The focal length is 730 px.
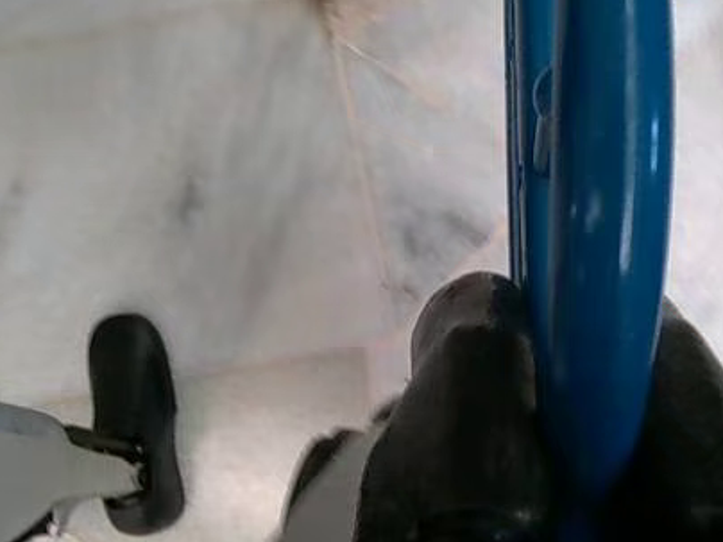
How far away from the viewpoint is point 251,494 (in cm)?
64.5

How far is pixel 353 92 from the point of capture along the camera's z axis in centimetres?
65.1

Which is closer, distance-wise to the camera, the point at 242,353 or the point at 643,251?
the point at 643,251

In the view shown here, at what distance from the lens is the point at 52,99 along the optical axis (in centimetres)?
68.9

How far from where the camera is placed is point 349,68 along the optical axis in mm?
653

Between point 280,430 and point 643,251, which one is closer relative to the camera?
point 643,251

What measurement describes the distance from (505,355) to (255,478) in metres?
0.615

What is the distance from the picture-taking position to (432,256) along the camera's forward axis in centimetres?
63.3

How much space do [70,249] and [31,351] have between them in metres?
0.098

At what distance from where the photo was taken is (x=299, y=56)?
66.0cm

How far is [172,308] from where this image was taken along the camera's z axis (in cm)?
66.2

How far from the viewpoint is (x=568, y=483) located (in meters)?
0.059

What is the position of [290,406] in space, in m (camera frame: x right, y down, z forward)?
(-0.061, 0.120, 0.644)

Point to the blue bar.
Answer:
[605,158]

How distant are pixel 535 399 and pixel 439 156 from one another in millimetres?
589

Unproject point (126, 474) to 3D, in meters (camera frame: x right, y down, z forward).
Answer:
(-0.182, 0.160, 0.579)

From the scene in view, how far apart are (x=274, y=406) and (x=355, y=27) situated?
1.118ft
